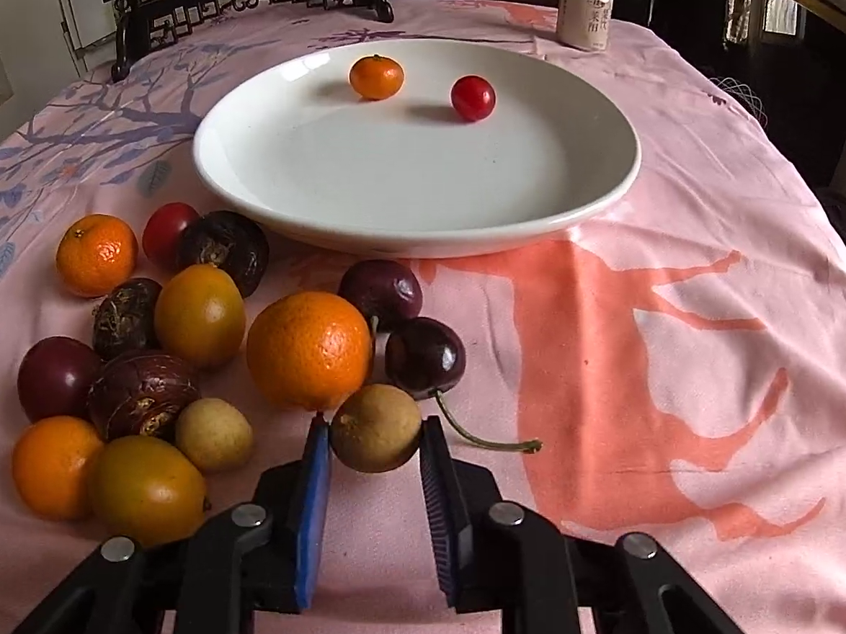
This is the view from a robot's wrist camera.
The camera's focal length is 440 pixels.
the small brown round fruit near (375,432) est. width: 2.3 centimeters
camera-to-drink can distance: 36.8 centimeters
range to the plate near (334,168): 23.7 centimeters
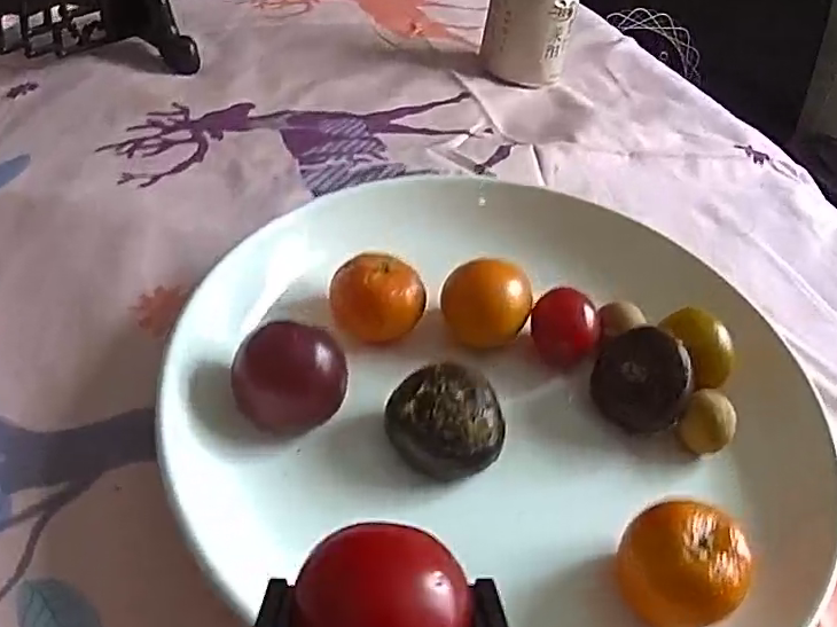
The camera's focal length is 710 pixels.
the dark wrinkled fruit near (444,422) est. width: 3.9 centimeters
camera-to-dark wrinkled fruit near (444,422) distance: 23.5 centimeters
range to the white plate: 24.1 centimeters
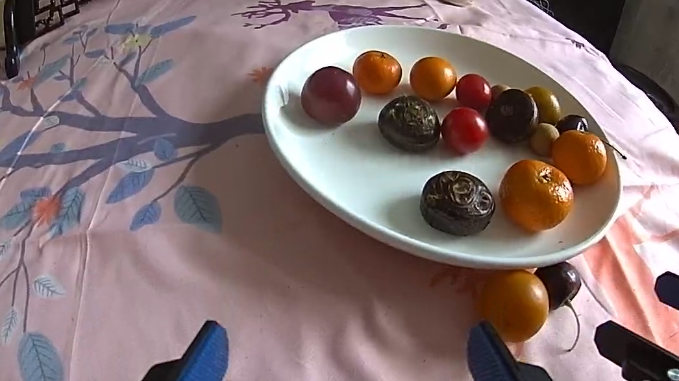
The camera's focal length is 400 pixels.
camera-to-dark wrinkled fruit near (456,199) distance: 20.8 centimeters
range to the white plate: 24.1 centimeters
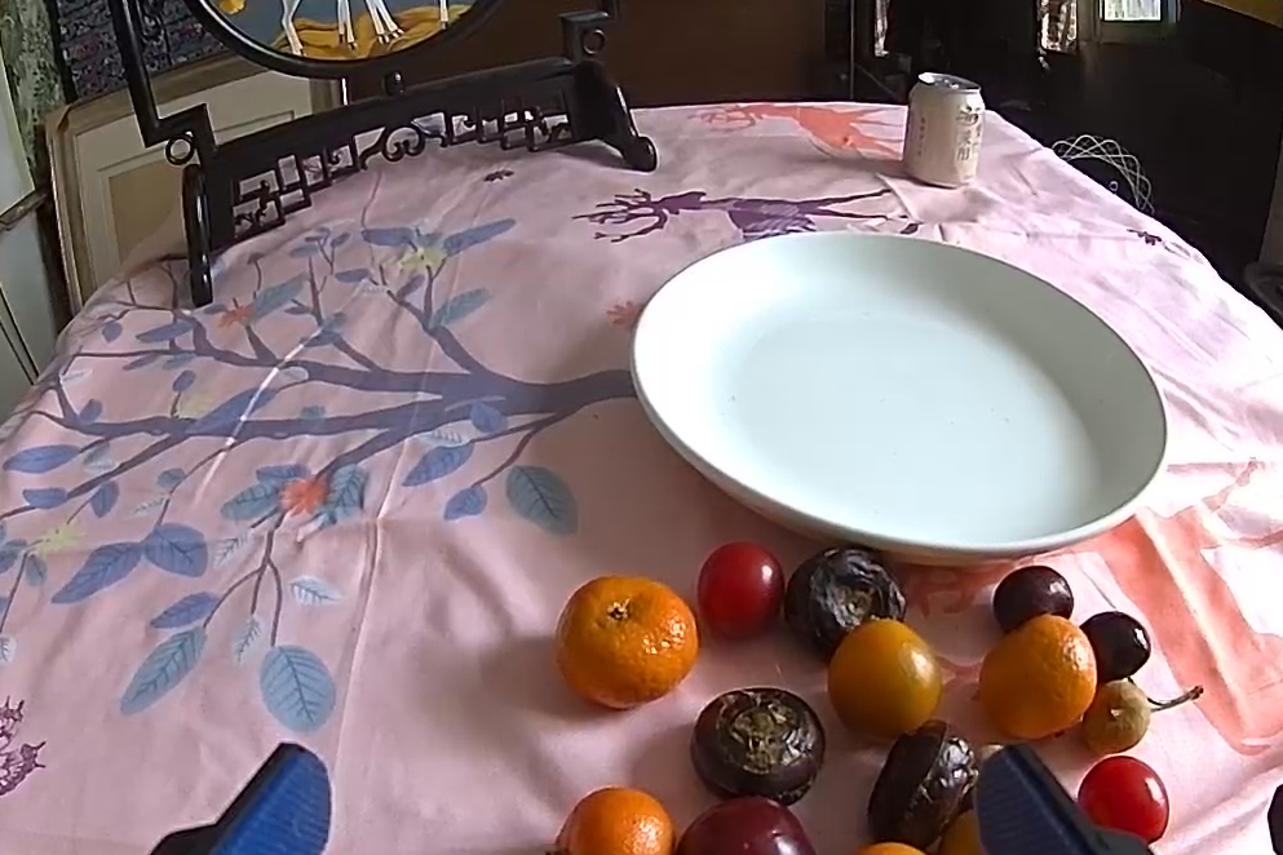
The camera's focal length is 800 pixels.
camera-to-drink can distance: 55.3 centimeters
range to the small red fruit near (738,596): 26.8 centimeters
